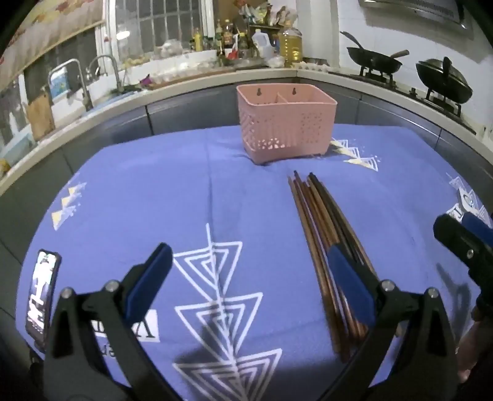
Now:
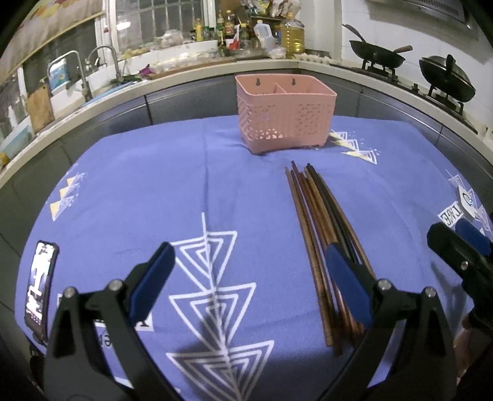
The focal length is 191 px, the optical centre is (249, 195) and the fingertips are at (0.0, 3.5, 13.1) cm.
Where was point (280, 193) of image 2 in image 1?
[284, 202]
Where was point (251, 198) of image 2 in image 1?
[255, 208]
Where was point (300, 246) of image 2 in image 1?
[306, 255]
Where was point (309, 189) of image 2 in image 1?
[313, 198]
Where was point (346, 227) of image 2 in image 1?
[350, 235]
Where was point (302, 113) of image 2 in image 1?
[304, 123]
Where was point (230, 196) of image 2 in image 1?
[234, 206]
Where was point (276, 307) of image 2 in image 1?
[283, 315]
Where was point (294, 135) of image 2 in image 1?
[296, 144]
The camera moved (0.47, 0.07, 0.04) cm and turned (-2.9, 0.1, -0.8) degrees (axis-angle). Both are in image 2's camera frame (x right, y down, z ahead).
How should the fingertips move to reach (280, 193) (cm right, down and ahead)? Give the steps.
Same point in image 1: (284, 202)
Lens distortion: small
With the camera's turn undone = (284, 202) rotated by (2.9, -0.1, 0.8) degrees = (284, 193)
Parallax in x = 284 - 280 = 4 px, too small to triangulate
Depth ≈ 24.9 cm
Right of the camera = (x - centre x) * depth / focal length = (280 - 249) * 24.9 / 191 = 4.0 cm
Down from the camera = (y - centre y) * depth / focal length = (193 - 195) * 24.9 / 191 = -0.3 cm
From the fingertips = (right, down, depth) - fingertips = (4.0, -0.3, 24.9) - (0.0, 3.5, 13.1) = (4.0, -3.8, 11.8) cm
Is that point where the fingertips would close? no
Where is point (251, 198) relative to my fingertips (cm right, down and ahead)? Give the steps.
Same point in image 1: (255, 208)
Lens distortion: small
With the camera's turn undone = (255, 208) rotated by (2.9, -0.1, 0.8) degrees = (255, 198)
Parallax in x = 255 - 251 = 4 px, too small to triangulate
Depth ≈ 24.4 cm
Right of the camera = (x - centre x) * depth / focal length = (251 - 249) * 24.4 / 191 = 0.3 cm
Down from the camera = (y - centre y) * depth / focal length = (198 - 195) * 24.4 / 191 = 0.4 cm
From the fingertips = (right, down, depth) - fingertips = (0.3, 0.4, 24.4) - (0.0, 3.5, 13.1) = (0.3, -3.1, 11.3) cm
Is that point where the fingertips would close? no
